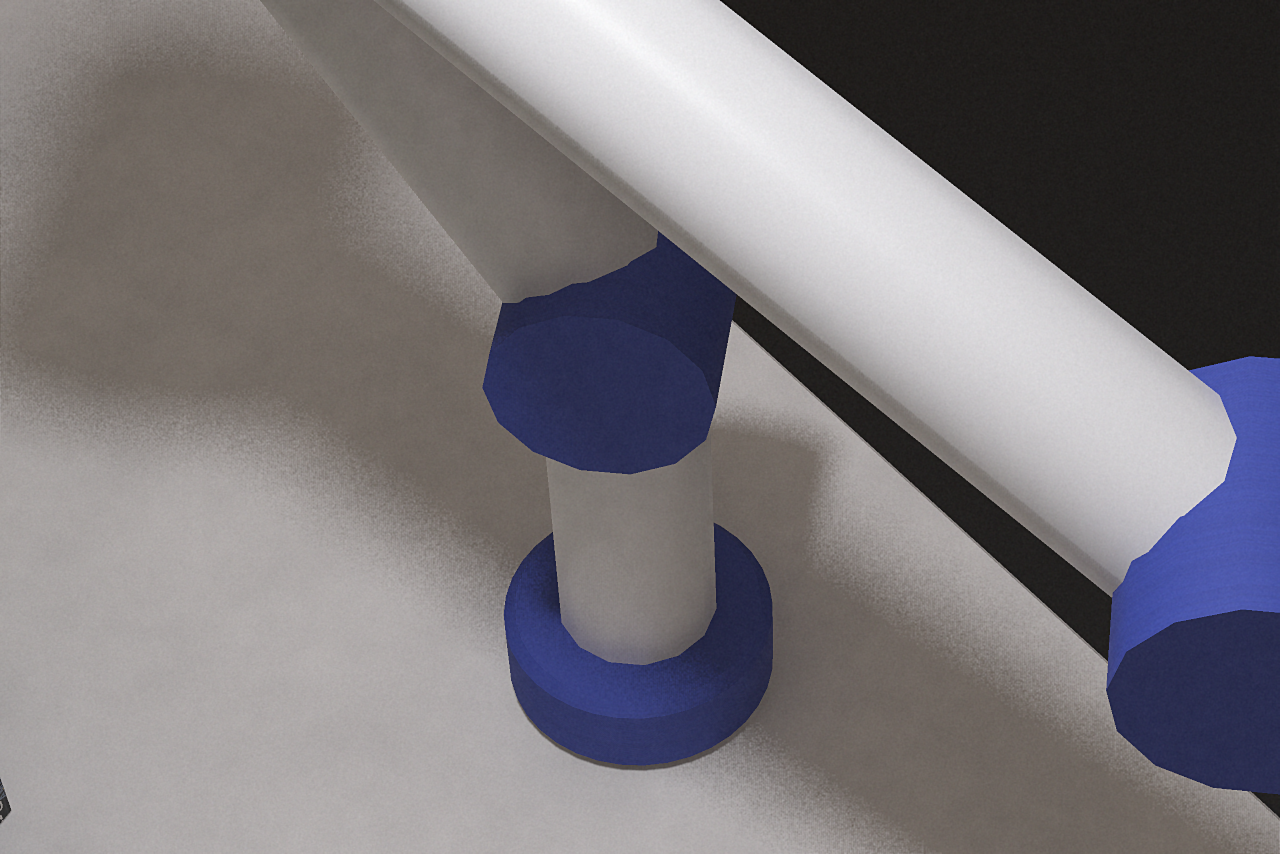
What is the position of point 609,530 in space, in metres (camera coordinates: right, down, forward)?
(-0.010, 0.033, 0.968)

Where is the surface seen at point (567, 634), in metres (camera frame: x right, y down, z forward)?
(-0.025, 0.070, 1.029)

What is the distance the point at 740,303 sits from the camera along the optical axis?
2004 mm

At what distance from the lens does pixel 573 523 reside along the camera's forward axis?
97.5cm

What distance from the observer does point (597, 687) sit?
1014mm

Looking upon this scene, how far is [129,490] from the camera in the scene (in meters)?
1.12

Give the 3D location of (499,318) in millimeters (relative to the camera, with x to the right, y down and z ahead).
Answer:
(-42, -32, 904)

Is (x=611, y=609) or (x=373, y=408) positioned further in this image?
(x=373, y=408)

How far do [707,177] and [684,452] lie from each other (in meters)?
0.21

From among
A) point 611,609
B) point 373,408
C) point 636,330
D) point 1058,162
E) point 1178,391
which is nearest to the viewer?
point 1178,391

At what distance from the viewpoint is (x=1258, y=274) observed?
2.00 meters

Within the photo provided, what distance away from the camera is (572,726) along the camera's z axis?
1023 mm

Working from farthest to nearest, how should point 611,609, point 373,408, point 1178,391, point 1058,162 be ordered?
1. point 1058,162
2. point 373,408
3. point 611,609
4. point 1178,391

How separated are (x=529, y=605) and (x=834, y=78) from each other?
1.16 m

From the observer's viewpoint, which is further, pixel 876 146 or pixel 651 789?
pixel 651 789

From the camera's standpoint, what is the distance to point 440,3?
73.6cm

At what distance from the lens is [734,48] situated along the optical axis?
72.5 cm

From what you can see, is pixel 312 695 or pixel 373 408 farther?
pixel 373 408

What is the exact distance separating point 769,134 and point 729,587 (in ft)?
1.14

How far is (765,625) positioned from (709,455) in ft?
0.28

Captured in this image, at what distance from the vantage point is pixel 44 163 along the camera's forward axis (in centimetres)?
124.3

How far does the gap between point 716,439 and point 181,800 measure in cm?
24.1

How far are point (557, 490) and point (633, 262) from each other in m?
0.11
